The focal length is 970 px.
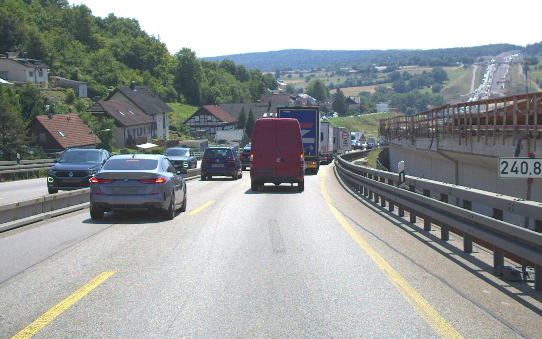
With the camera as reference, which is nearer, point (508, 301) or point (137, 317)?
point (137, 317)

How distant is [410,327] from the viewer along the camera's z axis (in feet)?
28.2

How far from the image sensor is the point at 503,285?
11.2 m

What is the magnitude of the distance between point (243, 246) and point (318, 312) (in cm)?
623

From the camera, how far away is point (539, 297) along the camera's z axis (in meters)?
10.3

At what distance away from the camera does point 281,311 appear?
9.25 m

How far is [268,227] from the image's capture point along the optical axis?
62.2 feet

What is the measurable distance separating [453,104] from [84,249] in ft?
122

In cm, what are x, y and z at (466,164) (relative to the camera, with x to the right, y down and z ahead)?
(1093, -9, 5364)

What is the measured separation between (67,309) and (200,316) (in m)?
1.33

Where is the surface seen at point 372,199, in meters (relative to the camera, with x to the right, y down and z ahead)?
(3.21, 1.02, 29.97)

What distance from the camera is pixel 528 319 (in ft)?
29.1

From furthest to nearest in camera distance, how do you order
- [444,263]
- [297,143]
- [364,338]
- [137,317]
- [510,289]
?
1. [297,143]
2. [444,263]
3. [510,289]
4. [137,317]
5. [364,338]

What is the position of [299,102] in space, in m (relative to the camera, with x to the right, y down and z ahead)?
(1.85, -3.81, 58.06)

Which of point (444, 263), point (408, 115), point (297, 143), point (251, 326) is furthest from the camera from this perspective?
point (408, 115)

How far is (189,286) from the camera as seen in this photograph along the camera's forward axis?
11.1m

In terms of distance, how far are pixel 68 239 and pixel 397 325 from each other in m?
8.94

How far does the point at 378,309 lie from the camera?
31.0 ft

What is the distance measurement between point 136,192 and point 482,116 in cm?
2587

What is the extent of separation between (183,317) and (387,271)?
161 inches

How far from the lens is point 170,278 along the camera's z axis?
11520 millimetres

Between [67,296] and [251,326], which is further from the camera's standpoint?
[67,296]

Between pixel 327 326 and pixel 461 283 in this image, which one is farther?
pixel 461 283
